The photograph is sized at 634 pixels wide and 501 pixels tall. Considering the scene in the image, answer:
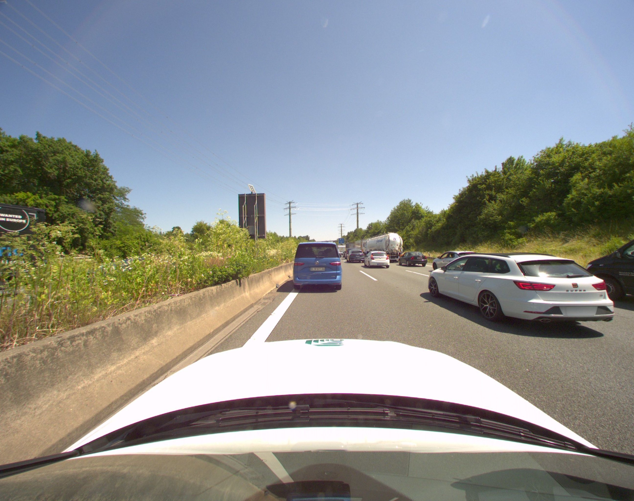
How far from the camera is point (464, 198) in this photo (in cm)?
3485

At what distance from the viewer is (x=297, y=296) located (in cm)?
795

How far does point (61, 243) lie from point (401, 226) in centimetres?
6777

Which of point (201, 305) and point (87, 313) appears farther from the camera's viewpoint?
point (201, 305)

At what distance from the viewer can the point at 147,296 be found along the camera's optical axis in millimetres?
3617

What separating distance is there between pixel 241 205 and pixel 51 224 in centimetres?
868

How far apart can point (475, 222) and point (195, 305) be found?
3667 centimetres

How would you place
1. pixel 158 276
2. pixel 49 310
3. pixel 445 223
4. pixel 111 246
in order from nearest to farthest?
pixel 49 310 < pixel 158 276 < pixel 111 246 < pixel 445 223

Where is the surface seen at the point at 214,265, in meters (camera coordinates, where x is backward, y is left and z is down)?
(-5.45, 2.46, 0.37)

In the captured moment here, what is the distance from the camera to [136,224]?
186ft

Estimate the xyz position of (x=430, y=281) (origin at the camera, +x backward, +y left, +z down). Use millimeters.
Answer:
(-7922, -3634, 1062)

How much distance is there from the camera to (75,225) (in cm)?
289

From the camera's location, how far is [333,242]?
9283 millimetres

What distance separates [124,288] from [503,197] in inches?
1550

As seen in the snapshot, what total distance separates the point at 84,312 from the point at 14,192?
1963 inches

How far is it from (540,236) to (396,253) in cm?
1407

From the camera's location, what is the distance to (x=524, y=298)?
4.28 meters

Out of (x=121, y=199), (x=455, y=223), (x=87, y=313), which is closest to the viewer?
(x=87, y=313)

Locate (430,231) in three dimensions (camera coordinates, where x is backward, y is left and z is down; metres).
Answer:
(-43.94, -20.16, -3.20)

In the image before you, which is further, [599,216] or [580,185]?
[580,185]

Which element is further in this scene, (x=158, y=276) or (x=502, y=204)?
(x=502, y=204)

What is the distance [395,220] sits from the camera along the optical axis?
6863 cm

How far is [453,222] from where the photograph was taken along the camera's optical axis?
37.0 m
